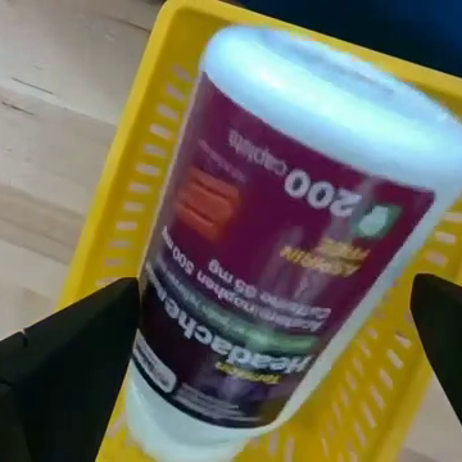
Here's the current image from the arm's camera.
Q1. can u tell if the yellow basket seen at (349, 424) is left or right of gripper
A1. Right, as far as I can tell.

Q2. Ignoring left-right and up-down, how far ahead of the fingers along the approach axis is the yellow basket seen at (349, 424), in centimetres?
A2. It's 2.4 centimetres.

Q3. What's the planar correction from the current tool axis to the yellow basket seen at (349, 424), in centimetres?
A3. It's 2.8 centimetres to the right and 6.8 centimetres down.

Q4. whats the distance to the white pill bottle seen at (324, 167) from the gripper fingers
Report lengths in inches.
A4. Estimated at 1.8 inches.

